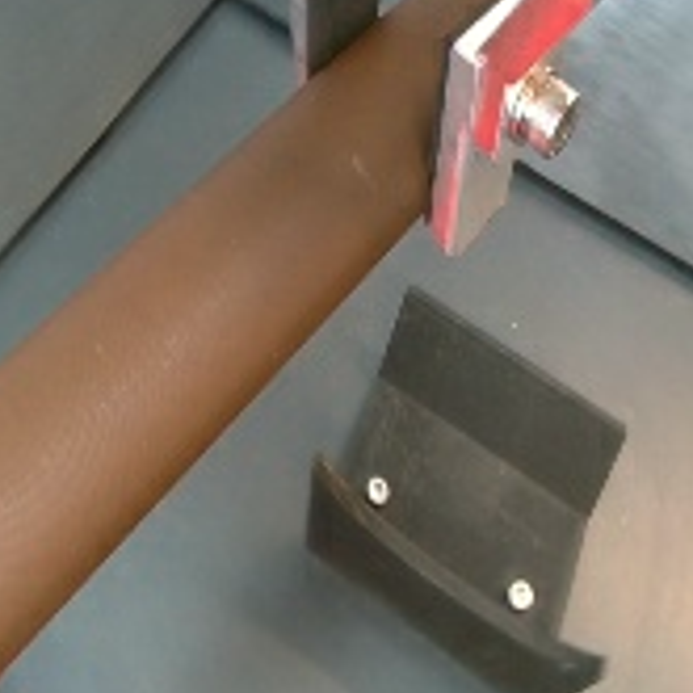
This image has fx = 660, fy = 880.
which farther the spot at (98, 338) or the spot at (682, 459) - The spot at (682, 459)
the spot at (464, 182) depth - 13 cm
Euclidean the spot at (73, 682)–the spot at (270, 682) - 8 cm
the spot at (270, 682) distance from lens - 30 cm
